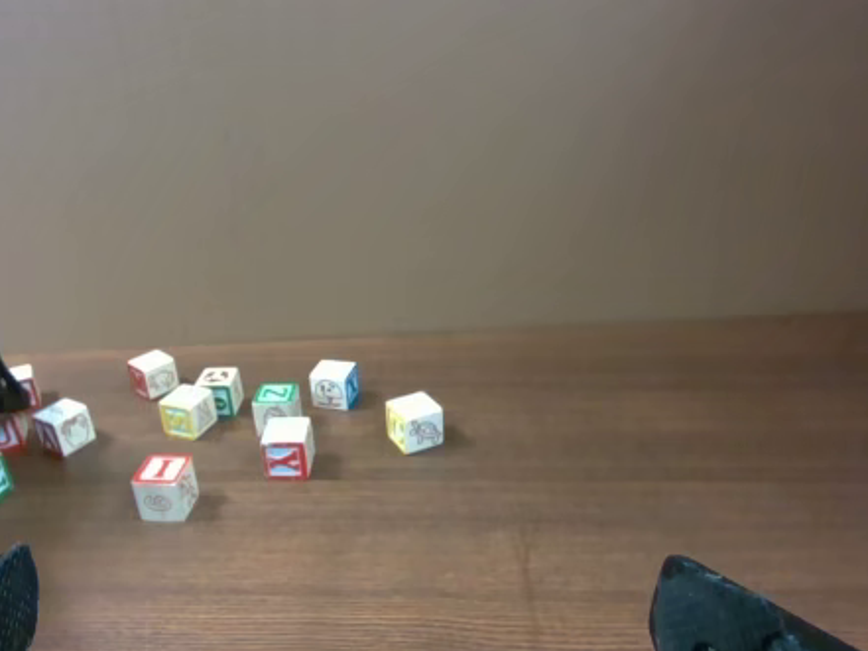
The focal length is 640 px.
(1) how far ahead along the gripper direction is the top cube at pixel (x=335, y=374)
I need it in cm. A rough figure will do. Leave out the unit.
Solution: 38
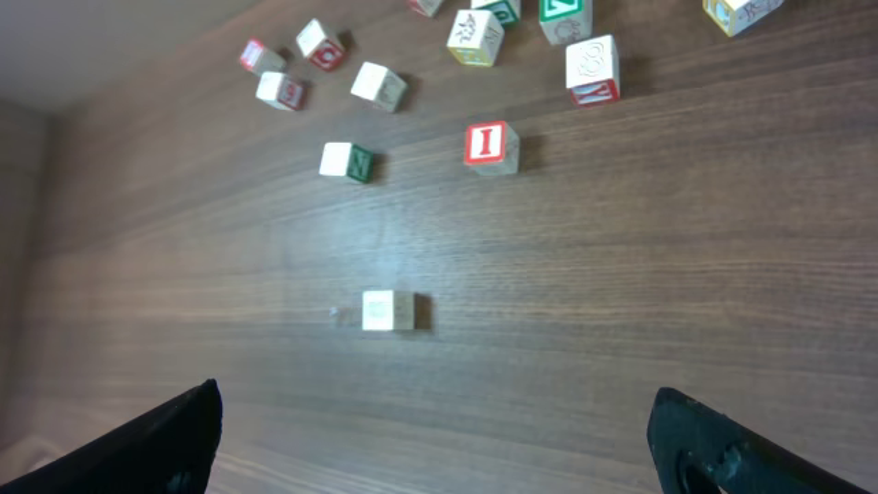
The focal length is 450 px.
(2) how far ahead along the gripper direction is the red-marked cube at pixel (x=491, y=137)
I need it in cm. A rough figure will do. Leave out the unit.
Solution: 25
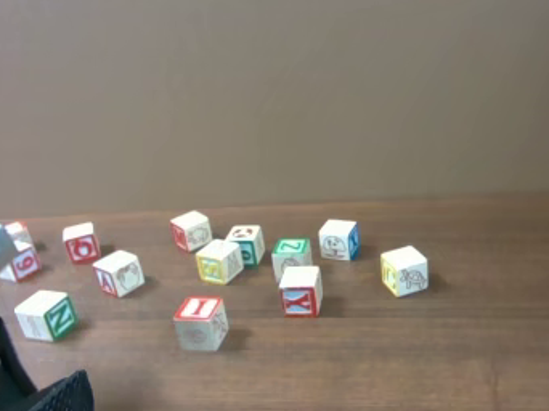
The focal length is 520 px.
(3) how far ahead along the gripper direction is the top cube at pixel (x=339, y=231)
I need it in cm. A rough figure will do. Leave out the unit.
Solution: 38
